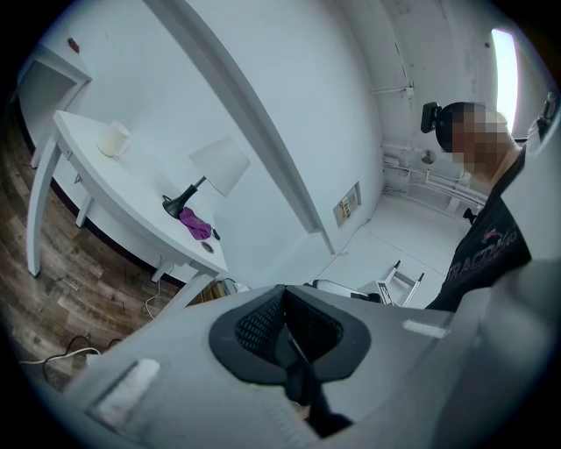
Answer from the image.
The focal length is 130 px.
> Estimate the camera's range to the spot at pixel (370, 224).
2029 millimetres.
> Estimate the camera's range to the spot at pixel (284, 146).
854 millimetres.
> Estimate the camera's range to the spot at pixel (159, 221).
321 millimetres.
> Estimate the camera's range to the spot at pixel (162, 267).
773 millimetres.
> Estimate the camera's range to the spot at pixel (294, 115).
777 millimetres.
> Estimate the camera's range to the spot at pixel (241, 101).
679 millimetres.
